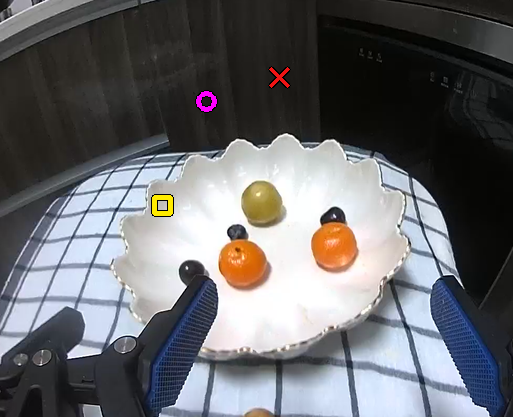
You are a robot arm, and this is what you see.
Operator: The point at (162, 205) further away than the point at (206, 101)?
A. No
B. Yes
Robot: A
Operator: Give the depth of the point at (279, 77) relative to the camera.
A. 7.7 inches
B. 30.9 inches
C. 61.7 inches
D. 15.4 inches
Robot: B
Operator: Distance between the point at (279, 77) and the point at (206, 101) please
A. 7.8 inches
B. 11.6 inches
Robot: A
